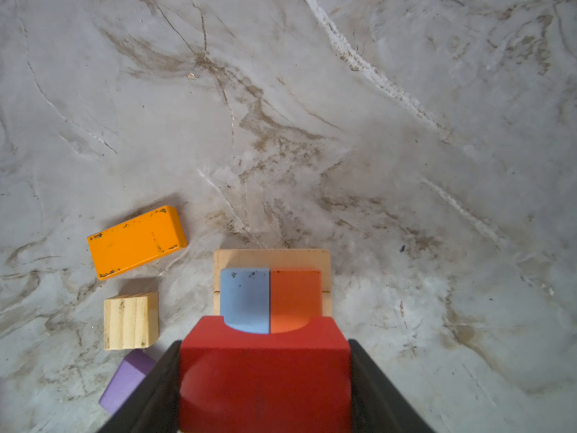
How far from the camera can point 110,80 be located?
0.563 feet

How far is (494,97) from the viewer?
189mm

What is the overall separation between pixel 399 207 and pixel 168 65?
7.70 inches

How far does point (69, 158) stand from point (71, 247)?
0.205 feet

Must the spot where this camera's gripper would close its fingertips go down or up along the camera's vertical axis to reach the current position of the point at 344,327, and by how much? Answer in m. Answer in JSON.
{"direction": "down", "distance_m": 0.020}

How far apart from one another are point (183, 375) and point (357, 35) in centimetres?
22.3

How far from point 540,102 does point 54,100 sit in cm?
35.7

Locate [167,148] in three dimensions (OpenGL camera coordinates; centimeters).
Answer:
(-9.0, 4.7, -17.1)

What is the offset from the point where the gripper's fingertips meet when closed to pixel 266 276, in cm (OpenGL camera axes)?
(-0.3, 1.7, -4.5)

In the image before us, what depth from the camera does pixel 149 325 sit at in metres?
0.150

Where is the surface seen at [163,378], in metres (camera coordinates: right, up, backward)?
(-0.039, -0.047, -0.072)

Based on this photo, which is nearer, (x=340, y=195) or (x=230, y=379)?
(x=230, y=379)

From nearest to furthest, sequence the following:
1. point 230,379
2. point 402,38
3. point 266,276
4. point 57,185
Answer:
point 230,379, point 266,276, point 57,185, point 402,38

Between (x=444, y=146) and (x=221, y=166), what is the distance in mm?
159

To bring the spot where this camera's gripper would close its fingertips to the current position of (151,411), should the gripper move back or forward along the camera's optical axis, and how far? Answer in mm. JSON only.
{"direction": "back", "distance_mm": 31}

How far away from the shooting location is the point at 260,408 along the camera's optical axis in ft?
0.258

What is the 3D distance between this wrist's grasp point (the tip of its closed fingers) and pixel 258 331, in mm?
44

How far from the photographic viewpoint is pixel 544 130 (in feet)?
0.622

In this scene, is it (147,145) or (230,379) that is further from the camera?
(147,145)

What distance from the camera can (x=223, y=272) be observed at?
139 mm

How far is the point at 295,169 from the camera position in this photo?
0.176 metres

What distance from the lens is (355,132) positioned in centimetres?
18.0

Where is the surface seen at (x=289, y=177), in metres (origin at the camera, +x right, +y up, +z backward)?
(0.000, 0.026, -0.175)

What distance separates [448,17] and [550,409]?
10.19 inches

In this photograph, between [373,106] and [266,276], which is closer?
[266,276]

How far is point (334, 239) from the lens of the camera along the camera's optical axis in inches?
6.83

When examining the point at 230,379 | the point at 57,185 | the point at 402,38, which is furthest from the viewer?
the point at 402,38
